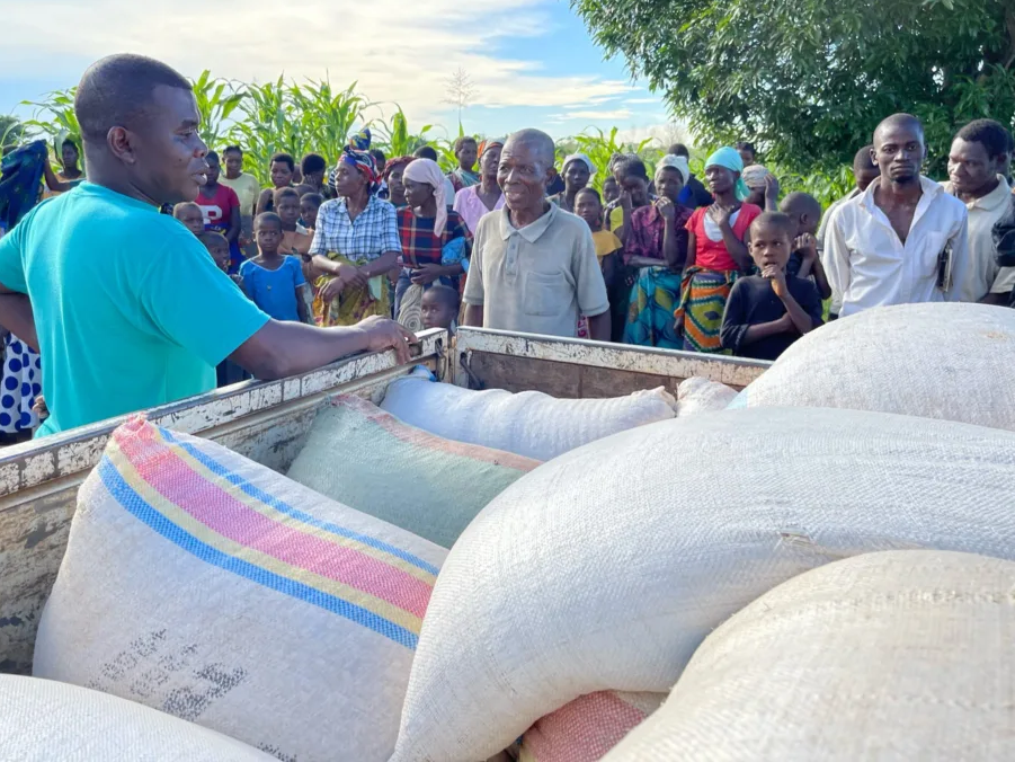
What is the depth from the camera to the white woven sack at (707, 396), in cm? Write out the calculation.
Opposite edges: (676, 402), (738, 391)
Real size across the line of sight: about 13.7 cm
Apparent size = sqrt((738 - 676)^2 + (402 - 391)^2) = 63 px
Focal length: about 860 px
Depth = focal length * real size / apparent size = 860 * 13.7 / 63 = 187.0 cm
